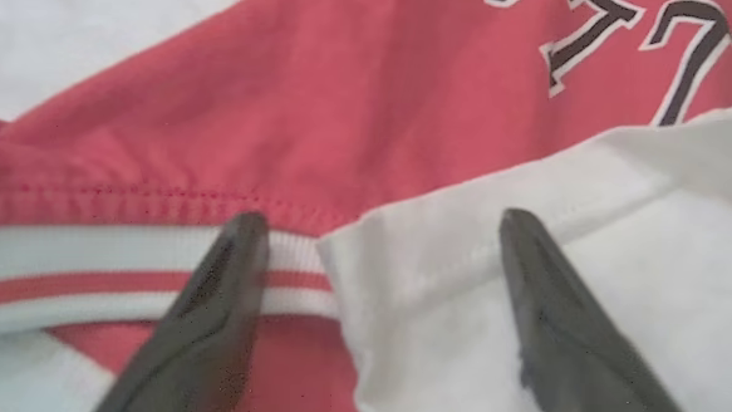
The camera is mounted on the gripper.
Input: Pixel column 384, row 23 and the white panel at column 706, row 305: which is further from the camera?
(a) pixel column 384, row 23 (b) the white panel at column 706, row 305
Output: a
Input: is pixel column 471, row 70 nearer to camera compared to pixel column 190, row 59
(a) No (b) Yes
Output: a
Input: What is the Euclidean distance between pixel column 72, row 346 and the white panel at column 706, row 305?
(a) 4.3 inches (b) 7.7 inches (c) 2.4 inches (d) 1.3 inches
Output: a
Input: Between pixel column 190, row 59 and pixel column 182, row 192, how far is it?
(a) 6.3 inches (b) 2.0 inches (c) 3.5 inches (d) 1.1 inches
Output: d
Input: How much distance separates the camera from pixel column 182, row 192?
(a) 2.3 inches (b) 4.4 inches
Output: b
